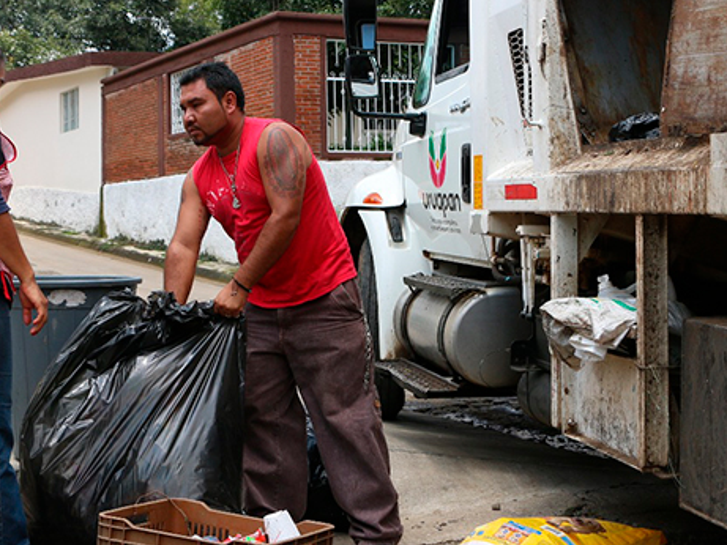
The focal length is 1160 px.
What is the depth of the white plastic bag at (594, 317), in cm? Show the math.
Endpoints: (548, 340), (636, 298)
Physical size ≈ 29.7 cm
Size in the image = √((636 − 548)² + (340 − 298)²) = 98 px
Distance from the camera = focal length × physical size ÷ size in the image = 1160 × 29.7 ÷ 98 = 351.6 cm
